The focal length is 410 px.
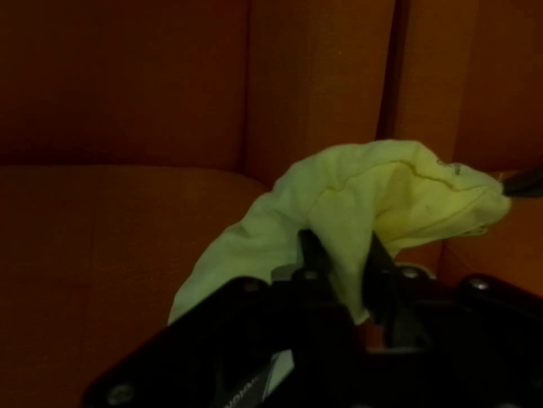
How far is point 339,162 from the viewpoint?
167 millimetres

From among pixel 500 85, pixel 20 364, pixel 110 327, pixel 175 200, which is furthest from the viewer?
pixel 500 85

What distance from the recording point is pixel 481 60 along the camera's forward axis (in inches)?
24.43

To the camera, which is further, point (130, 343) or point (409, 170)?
point (130, 343)

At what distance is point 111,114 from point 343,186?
427mm

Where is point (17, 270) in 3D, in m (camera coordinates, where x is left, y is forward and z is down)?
(0.184, 0.297, 0.048)

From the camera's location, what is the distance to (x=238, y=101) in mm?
564

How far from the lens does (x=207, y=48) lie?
53.1cm

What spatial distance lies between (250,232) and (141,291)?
156 millimetres

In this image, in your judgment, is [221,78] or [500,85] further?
[500,85]

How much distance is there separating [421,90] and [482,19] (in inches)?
11.26

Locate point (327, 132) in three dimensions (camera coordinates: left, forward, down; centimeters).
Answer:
(-5.3, 39.9, -6.8)

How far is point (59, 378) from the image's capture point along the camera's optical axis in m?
0.237

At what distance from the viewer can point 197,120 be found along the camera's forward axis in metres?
0.546

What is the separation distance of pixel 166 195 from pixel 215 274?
25.2 cm

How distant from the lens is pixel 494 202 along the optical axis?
0.540ft

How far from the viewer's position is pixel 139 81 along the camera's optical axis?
512mm

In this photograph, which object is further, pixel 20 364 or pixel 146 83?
pixel 146 83

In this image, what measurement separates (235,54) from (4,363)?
17.23 inches

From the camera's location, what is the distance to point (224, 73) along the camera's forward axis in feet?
1.795

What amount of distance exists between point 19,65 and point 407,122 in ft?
1.423

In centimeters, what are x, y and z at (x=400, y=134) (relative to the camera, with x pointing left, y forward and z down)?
(-13.2, 42.7, -7.1)

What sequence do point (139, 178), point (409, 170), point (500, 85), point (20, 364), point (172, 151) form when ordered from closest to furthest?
point (409, 170)
point (20, 364)
point (139, 178)
point (172, 151)
point (500, 85)
